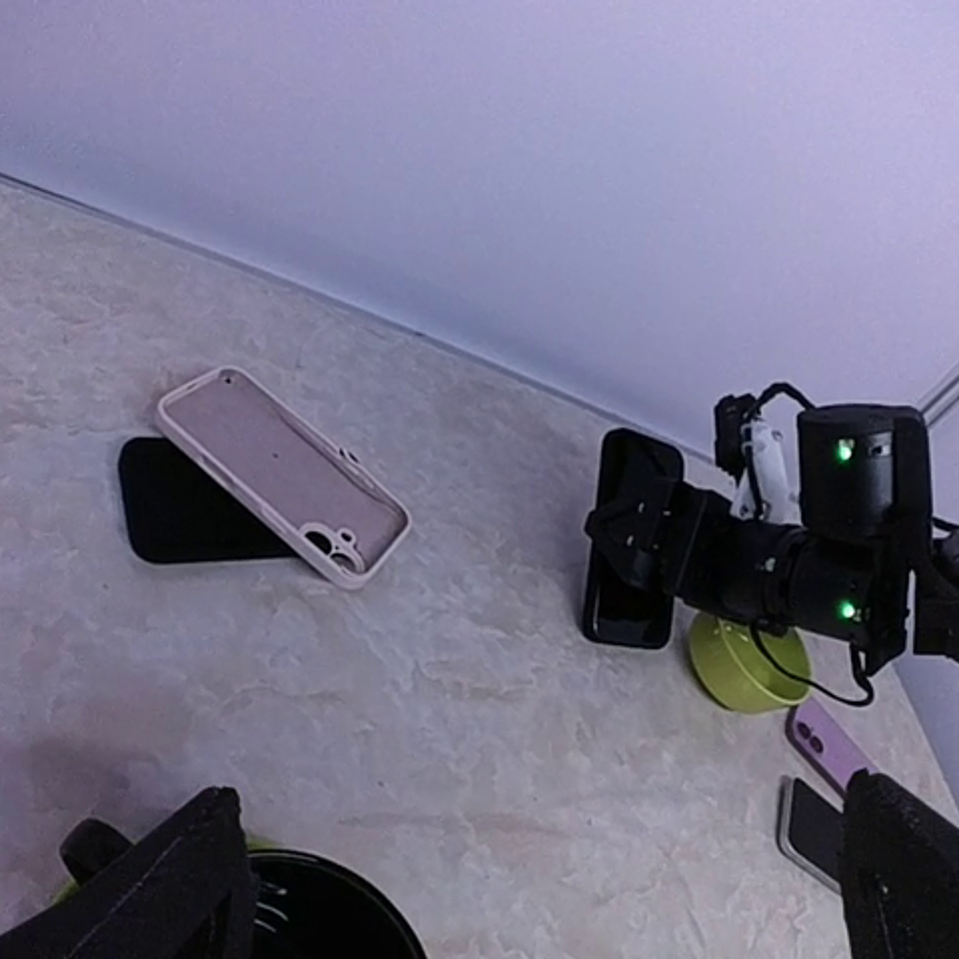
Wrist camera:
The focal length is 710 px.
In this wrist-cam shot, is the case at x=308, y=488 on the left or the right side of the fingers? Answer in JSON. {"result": "left"}
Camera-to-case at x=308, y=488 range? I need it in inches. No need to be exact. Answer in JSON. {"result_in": 15}
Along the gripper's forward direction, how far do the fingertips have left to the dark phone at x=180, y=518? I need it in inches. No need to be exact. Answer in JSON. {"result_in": 9}
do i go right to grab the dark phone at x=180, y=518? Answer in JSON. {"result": false}
